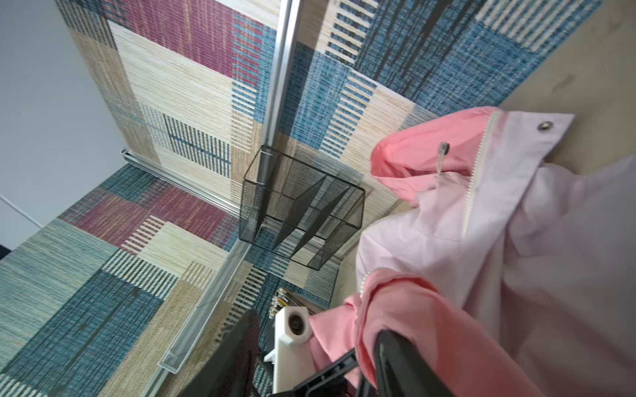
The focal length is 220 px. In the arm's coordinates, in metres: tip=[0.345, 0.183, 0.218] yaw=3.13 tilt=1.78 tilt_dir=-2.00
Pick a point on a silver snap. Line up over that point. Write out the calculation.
Silver snap: at (546, 124)
Going straight down, the gripper lands at: (358, 348)
Error right in the picture ≈ 0.208 m
Error up in the picture ≈ 0.123 m
Picture right, in the arm's axes = (cos(yaw), sin(yaw)) = (cos(3.13), sin(3.13)) = (-1.000, 0.012)
Picture up, in the arm's axes = (-sin(yaw), cos(yaw)) = (-0.012, -1.000)
Move = error right * picture right + error up * picture up = 0.208 * (-1.000, 0.012) + 0.123 * (-0.012, -1.000) = (-0.209, -0.121) m
New position = tip + move = (0.345, 0.183) + (-0.209, -0.121) = (0.136, 0.062) m
Distance to move = sqrt((-0.209)^2 + (-0.121)^2) = 0.241 m
Lined up before the move (within 0.02 m)? 0.241 >= 0.02, so no
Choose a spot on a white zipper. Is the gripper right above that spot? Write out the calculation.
White zipper: at (478, 168)
Going straight down, the gripper lands at: (358, 348)
Error right in the picture ≈ 0.155 m
Error up in the picture ≈ 0.156 m
Picture right, in the arm's axes = (cos(yaw), sin(yaw)) = (cos(3.13), sin(3.13)) = (-1.000, 0.012)
Picture up, in the arm's axes = (-sin(yaw), cos(yaw)) = (-0.012, -1.000)
Move = error right * picture right + error up * picture up = 0.155 * (-1.000, 0.012) + 0.156 * (-0.012, -1.000) = (-0.157, -0.154) m
New position = tip + move = (0.345, 0.183) + (-0.157, -0.154) = (0.188, 0.029) m
Distance to move = sqrt((-0.157)^2 + (-0.154)^2) = 0.220 m
Lined up (within 0.02 m)? 0.220 >= 0.02, so no
